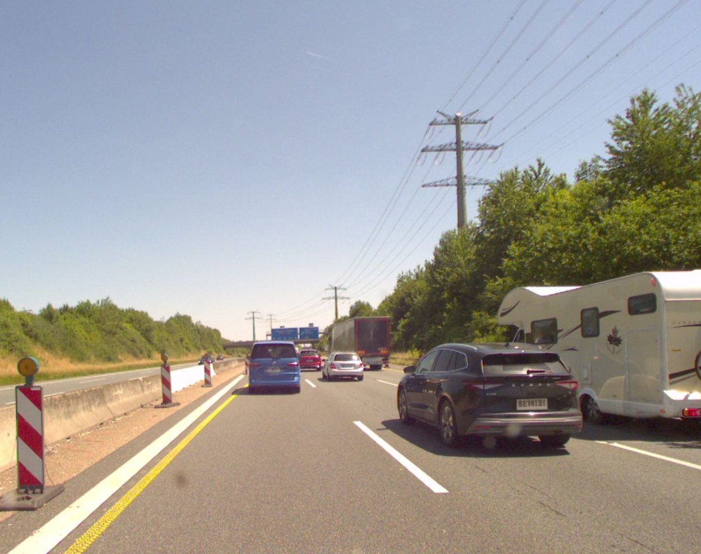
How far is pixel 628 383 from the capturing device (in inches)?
420

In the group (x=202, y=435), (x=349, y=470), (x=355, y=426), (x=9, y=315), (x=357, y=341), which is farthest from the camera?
(x=9, y=315)

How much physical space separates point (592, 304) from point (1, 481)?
10.7m

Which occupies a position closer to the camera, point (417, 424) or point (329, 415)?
point (417, 424)

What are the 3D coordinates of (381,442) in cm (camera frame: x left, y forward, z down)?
(-44, 904, 266)

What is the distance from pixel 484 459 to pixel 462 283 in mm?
53296

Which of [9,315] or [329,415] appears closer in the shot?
[329,415]

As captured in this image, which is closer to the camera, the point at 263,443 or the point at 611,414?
the point at 263,443

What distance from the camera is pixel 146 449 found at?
8.12m

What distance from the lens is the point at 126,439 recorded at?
9.07m

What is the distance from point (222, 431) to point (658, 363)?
7.48 m

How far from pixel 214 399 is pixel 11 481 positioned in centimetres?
1142

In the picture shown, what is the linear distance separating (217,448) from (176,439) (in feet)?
4.39

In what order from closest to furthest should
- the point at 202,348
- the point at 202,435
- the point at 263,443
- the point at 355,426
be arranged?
the point at 263,443
the point at 202,435
the point at 355,426
the point at 202,348

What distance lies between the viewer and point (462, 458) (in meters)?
7.78

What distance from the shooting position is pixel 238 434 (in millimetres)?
9852

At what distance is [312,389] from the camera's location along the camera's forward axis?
21598 mm

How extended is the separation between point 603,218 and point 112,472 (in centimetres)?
2753

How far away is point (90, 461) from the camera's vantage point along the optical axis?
7.07 meters

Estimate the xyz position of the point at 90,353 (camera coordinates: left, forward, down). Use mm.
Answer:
(35442, 71345, 10161)

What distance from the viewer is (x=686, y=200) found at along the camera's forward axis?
87.6 feet

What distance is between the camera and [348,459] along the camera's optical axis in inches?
298

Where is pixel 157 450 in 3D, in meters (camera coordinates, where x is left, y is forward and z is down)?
(2.98, 8.06, 2.61)
